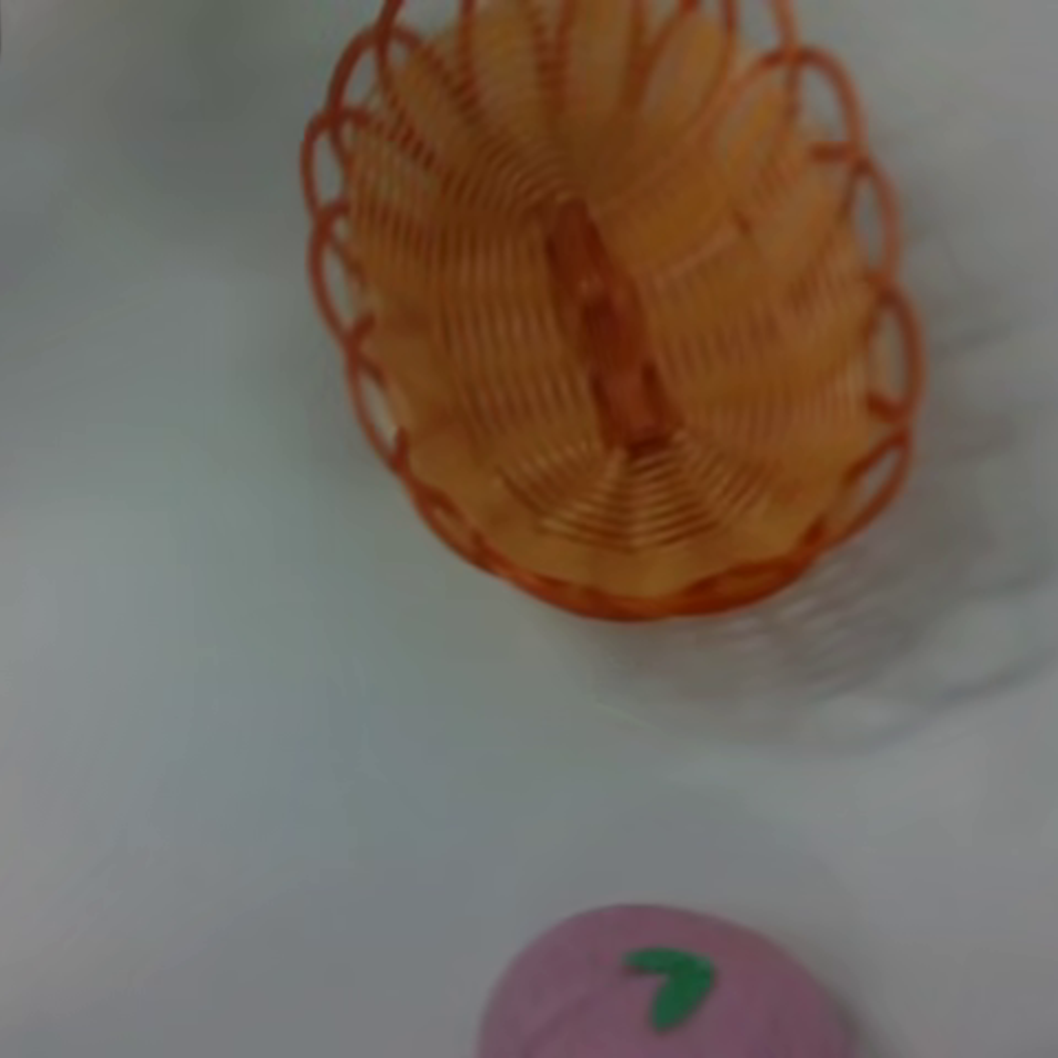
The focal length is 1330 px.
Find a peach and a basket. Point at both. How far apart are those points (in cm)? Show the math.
Peach: pixel (666, 1003), depth ≈ 24.6 cm
Basket: pixel (611, 309), depth ≈ 32.2 cm
Gap across the image ≈ 14.0 cm
Depth gap = 32.2 − 24.6 = 7.6 cm
Total distance = √(gap across the image² + depth gap²) = √(14.0² + 7.6²) = 15.9 cm
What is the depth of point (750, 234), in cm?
31.1
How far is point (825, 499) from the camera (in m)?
0.274
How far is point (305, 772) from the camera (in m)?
0.292
